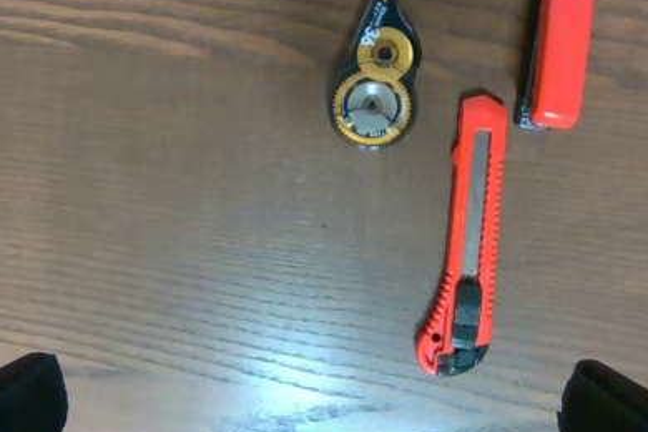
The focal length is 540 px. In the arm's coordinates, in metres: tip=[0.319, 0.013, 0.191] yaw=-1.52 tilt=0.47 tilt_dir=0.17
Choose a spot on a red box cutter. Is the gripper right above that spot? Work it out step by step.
Red box cutter: pixel (456, 333)
Going straight down, the gripper lands at: (331, 260)
Offset right in the image ≈ 0.065 m
Offset up in the image ≈ -0.035 m
Image right, in the arm's axes = (cos(yaw), sin(yaw)) = (cos(-1.52), sin(-1.52)) = (0.051, -0.999)
Image up, in the arm's axes = (-sin(yaw), cos(yaw)) = (0.999, 0.051)
Move = offset right × image right + offset up × image up = 0.065 × (0.051, -0.999) + (-0.035) × (0.999, 0.051) = (-0.032, -0.067) m
New position = tip + move = (0.319, 0.013) + (-0.032, -0.067) = (0.287, -0.054) m
Distance to move = √((-0.032)² + (-0.067)²) = 0.074 m
Lined up (within 0.02 m)? 0.074 ≥ 0.02, so no
